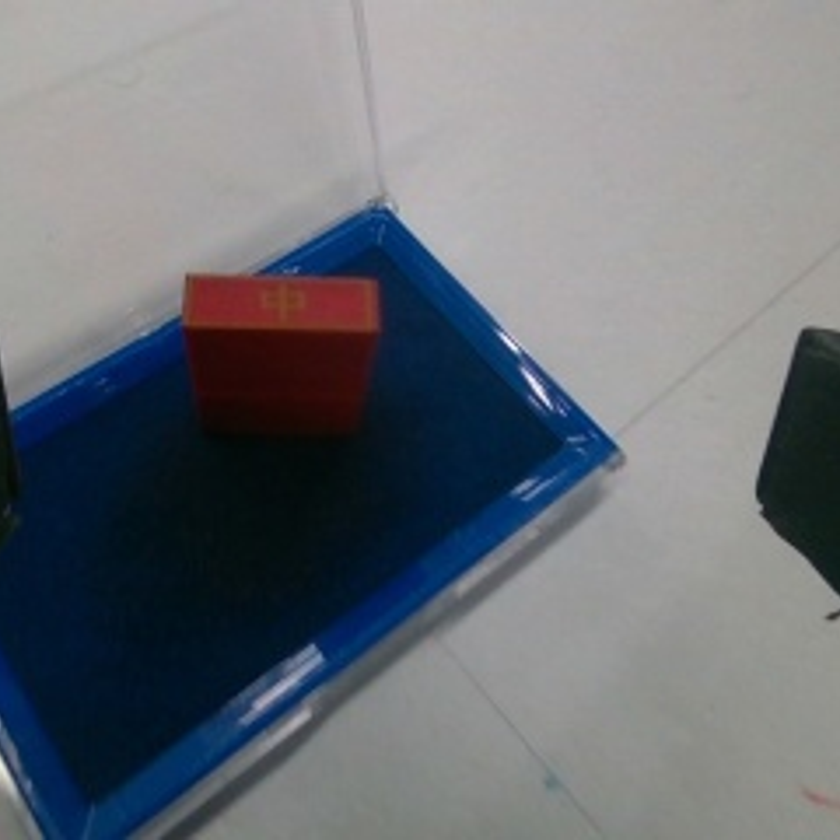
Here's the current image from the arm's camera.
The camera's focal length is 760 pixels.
- Does the small red block at column 281, row 355 measure more than 3 inches in width?
- no
- what's the camera-frame offset from the case at column 418, row 593 to the small red block at column 281, row 355 (left/right, up/down, forward/back)?
- left 1.0 inches, up 1.8 inches, back 0.4 inches
